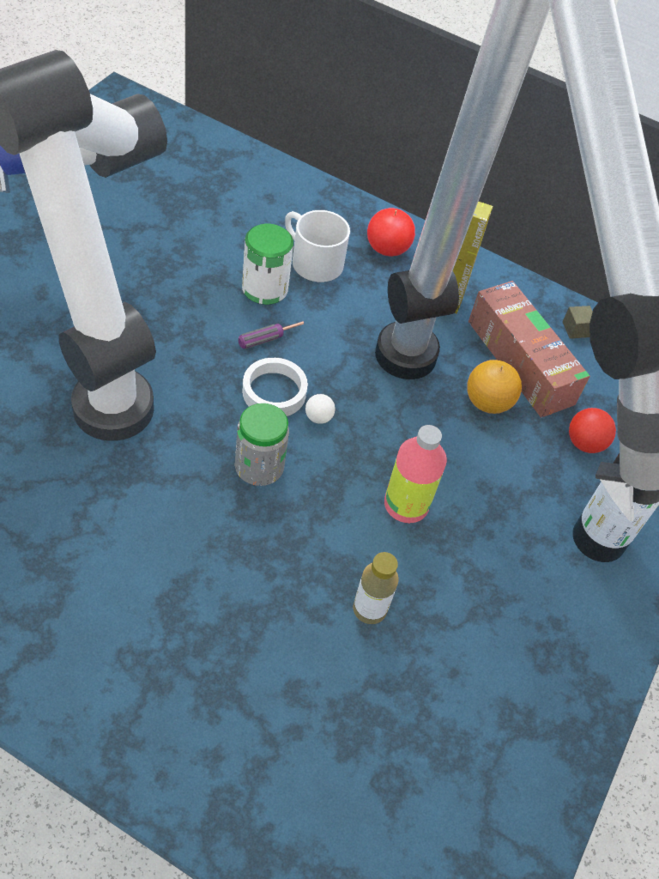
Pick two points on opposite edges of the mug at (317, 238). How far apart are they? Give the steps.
Real size ~ 11.5 cm
Edge pixels: (317, 210), (317, 281)
Apparent size = 281 - 210 = 71 px
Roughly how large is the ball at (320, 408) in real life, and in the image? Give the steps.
Real size ~ 4.2 cm
Edge pixels: (320, 394), (320, 423)
Apparent size = 423 - 394 = 29 px
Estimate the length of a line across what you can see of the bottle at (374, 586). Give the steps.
Real size ~ 4.4 cm
Edge pixels: (360, 582), (394, 593)
Apparent size = sqrt((394 - 360)**2 + (593 - 582)**2) = 36 px
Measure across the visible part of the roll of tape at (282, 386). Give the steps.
Real size ~ 9.5 cm
Edge pixels: (243, 377), (306, 392)
Apparent size = sqrt((306 - 243)**2 + (392 - 377)**2) = 65 px
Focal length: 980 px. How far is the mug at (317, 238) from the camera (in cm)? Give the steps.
Depth = focal length * real size / apparent size = 980 * 11.5 / 71 = 158.7 cm
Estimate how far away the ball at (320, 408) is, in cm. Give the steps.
Depth = focal length * real size / apparent size = 980 * 4.2 / 29 = 141.9 cm
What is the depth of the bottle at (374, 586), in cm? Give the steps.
Depth = focal length * real size / apparent size = 980 * 4.4 / 36 = 119.8 cm
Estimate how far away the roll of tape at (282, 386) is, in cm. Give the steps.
Depth = focal length * real size / apparent size = 980 * 9.5 / 65 = 143.2 cm
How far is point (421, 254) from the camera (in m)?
1.327
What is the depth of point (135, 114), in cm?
133.7
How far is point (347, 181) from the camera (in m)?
2.096
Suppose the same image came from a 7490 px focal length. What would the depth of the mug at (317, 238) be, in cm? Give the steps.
Depth = focal length * real size / apparent size = 7490 * 11.5 / 71 = 1213.2 cm
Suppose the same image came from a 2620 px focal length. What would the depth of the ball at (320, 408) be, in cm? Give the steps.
Depth = focal length * real size / apparent size = 2620 * 4.2 / 29 = 379.4 cm
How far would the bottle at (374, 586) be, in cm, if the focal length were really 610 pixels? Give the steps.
Depth = focal length * real size / apparent size = 610 * 4.4 / 36 = 74.6 cm
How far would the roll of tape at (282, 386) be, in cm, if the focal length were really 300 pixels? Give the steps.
Depth = focal length * real size / apparent size = 300 * 9.5 / 65 = 43.8 cm
